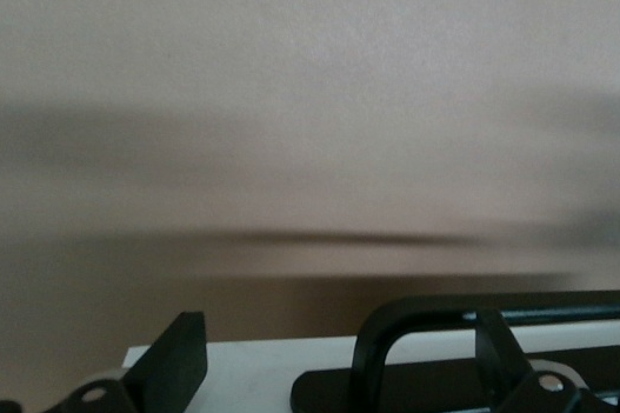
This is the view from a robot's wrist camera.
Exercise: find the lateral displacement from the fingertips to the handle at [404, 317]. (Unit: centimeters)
2.3 centimeters to the right to line up with the handle at [404, 317].
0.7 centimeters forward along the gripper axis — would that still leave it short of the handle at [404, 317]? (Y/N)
Y.
